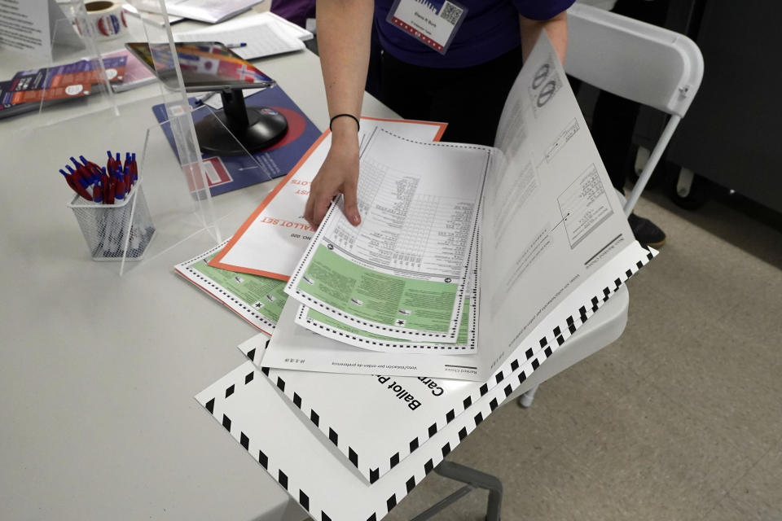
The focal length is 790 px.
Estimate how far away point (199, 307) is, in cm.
91.6
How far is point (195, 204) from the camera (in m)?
1.05
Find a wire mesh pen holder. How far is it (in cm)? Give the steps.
Location: (116, 226)
Opposite edges: (76, 221), (154, 231)
Size in the image = sqrt((154 - 76)^2 + (231 - 221)^2) = 79 px
Real size ≈ 9.5 cm
Depth = focal length * real size / size in the image = 790 * 9.5 / 79 = 95.0 cm
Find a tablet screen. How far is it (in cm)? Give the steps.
Location: (199, 66)
Opposite edges: (126, 46), (273, 80)
Size in the image = sqrt((273 - 126)^2 + (80 - 46)^2) = 151 px
Real size ≈ 21.8 cm
Depth = focal length * real size / size in the image = 790 * 21.8 / 151 = 114.1 cm
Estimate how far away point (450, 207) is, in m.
0.99
